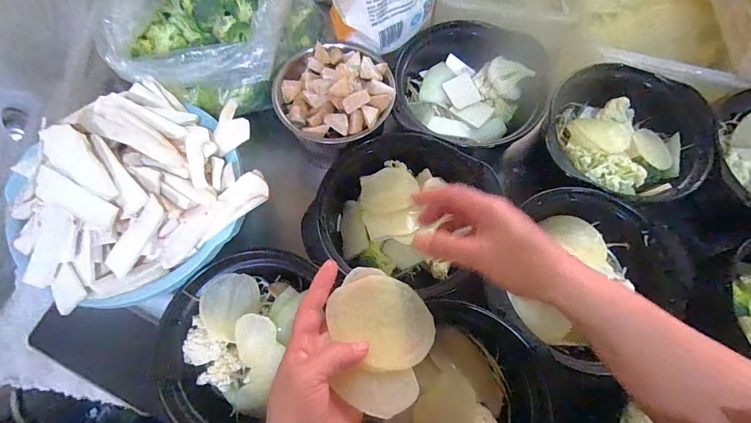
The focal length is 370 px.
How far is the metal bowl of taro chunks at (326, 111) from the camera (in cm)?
43.7
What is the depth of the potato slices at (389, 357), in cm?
27.6
